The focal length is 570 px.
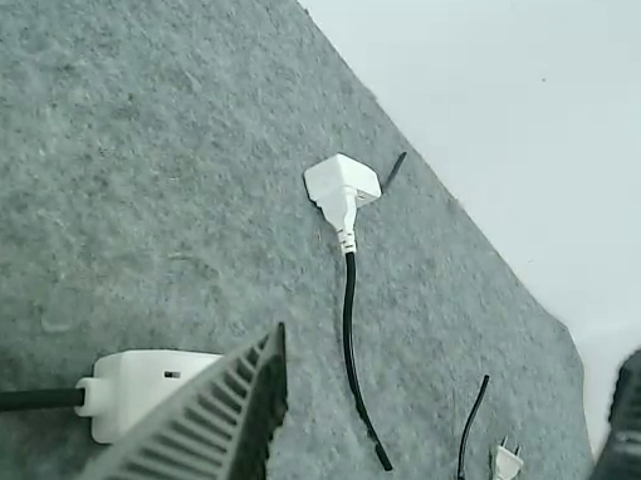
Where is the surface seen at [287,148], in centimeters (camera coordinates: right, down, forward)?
(-2.0, -5.6, 34.7)

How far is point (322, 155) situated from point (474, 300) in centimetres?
23.5

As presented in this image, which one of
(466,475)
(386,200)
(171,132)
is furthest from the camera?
(386,200)

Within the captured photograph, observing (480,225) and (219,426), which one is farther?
(480,225)

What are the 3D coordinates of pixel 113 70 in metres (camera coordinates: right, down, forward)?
(-0.089, -0.073, 0.251)

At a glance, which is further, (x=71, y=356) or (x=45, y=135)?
(x=45, y=135)

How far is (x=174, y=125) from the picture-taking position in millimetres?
270

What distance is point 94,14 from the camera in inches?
9.98

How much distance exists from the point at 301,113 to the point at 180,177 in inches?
5.39

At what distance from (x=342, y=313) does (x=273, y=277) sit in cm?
6.0

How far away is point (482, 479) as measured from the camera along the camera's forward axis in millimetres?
408

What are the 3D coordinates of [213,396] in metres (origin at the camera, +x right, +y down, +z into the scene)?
(-0.019, 0.028, 0.102)

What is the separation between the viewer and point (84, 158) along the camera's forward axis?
221 millimetres

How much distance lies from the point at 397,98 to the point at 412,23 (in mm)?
70

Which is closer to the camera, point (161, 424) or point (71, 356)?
point (161, 424)

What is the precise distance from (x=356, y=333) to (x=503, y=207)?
30.9cm

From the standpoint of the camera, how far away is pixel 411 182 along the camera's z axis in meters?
0.498

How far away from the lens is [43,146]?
0.208 m

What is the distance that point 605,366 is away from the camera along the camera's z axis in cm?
71.6

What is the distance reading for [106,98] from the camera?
0.241 m

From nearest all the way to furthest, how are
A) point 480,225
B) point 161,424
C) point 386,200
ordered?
1. point 161,424
2. point 386,200
3. point 480,225

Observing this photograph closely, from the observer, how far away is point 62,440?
176 mm
